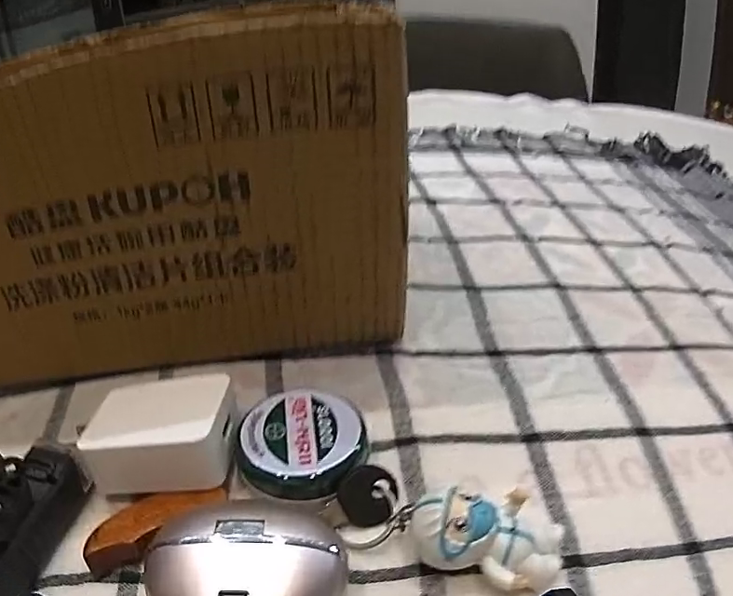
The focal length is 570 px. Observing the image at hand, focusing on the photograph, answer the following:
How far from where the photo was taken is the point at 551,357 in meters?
0.27

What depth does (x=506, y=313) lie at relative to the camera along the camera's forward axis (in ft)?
0.99

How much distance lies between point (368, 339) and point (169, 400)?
3.88 inches

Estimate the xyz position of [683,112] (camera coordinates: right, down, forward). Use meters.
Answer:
(1.685, -1.078, 2.638)

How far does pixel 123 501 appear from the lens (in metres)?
0.20

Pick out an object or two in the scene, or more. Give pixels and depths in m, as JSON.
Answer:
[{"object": "table", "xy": [703, 535], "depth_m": 0.181}, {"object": "silver egg-shaped case", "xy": [245, 578], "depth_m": 0.141}]

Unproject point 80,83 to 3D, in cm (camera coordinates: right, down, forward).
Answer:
(-9.7, -8.3, 17.8)

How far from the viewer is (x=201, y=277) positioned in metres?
0.23

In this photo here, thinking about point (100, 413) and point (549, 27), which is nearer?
point (100, 413)

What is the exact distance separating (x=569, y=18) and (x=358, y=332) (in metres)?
1.59

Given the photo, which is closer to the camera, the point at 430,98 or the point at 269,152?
the point at 269,152

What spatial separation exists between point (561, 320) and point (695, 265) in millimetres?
151

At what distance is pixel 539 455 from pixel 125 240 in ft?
0.61

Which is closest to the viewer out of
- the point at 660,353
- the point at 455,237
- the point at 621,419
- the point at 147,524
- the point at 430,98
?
the point at 147,524

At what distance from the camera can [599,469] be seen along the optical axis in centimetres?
21.0

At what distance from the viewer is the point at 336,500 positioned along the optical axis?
187 mm

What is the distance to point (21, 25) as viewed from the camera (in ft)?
4.38

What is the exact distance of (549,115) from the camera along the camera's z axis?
689 mm
